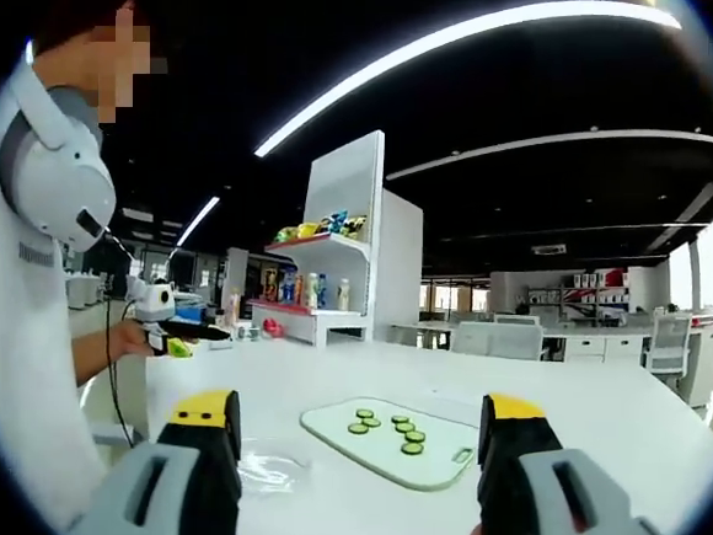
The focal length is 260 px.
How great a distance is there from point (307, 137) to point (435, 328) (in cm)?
269.8

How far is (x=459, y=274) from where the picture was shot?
5.699 m

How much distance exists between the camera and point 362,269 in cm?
142.7

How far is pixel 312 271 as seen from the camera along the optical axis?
167.2cm

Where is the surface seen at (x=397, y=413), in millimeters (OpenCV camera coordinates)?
(77, 275, 428)

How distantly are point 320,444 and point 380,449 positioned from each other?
0.286 feet

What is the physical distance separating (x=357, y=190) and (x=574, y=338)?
2195 millimetres

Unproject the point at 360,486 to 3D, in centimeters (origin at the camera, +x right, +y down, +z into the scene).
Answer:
(0.3, 24.8, 21.6)

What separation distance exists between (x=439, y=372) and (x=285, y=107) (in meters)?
2.757

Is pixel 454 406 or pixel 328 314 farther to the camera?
pixel 328 314

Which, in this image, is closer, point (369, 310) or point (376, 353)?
point (376, 353)

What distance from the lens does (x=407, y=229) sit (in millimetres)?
3653

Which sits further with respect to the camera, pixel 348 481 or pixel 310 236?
pixel 310 236

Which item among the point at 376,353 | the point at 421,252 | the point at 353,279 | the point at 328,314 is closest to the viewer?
the point at 376,353

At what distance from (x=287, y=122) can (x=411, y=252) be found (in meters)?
2.389

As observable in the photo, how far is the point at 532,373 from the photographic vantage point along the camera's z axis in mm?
665

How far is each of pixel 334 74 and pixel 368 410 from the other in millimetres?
2493

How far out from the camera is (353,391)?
0.564 meters

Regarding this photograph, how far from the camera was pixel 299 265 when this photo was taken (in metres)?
1.778

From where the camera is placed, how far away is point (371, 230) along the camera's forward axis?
1.444m

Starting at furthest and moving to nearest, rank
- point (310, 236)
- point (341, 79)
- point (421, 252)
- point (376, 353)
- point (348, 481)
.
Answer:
1. point (421, 252)
2. point (341, 79)
3. point (310, 236)
4. point (376, 353)
5. point (348, 481)

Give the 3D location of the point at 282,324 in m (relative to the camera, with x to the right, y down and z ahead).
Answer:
(-0.390, 0.295, 1.298)

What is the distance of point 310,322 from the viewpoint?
3.777ft
